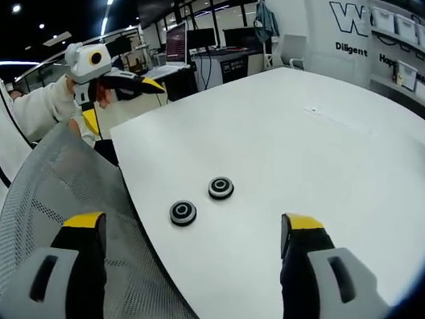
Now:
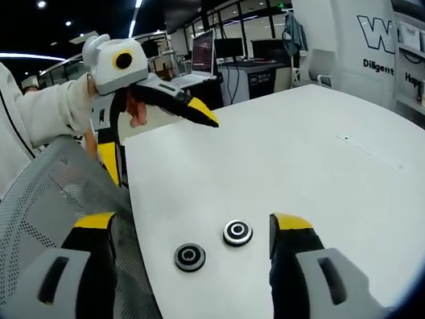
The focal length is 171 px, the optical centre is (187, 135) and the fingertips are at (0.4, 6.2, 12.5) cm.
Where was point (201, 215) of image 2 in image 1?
[187, 178]
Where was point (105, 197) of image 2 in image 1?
[100, 173]
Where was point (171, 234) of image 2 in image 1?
[163, 195]
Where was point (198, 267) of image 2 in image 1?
[191, 219]
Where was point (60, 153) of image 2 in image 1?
[58, 140]
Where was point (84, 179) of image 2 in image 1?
[80, 160]
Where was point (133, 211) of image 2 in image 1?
[126, 182]
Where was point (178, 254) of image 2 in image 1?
[172, 210]
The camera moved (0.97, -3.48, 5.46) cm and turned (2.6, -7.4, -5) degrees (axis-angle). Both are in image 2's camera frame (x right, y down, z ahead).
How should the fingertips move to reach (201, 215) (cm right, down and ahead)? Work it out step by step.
In image 1: (187, 178)
Lens distortion: too large to triangulate
Depth ≈ 26.8 cm
Right of the camera ≈ 2.5 cm
Down from the camera ≈ 13.6 cm
Offset = (right, down, depth) − fingertips = (2.5, 13.6, 26.8) − (0.4, 6.2, 12.5) = (2.1, 7.4, 14.3) cm
Between the fingers? no
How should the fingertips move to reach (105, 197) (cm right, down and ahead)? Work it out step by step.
In image 1: (100, 173)
Lens distortion: too large to triangulate
Depth ≈ 29.0 cm
Right of the camera ≈ -16.0 cm
Down from the camera ≈ 12.1 cm
Offset = (right, down, depth) − fingertips = (-16.0, 12.1, 29.0) − (0.4, 6.2, 12.5) = (-16.4, 5.9, 16.5) cm
Between the fingers? no
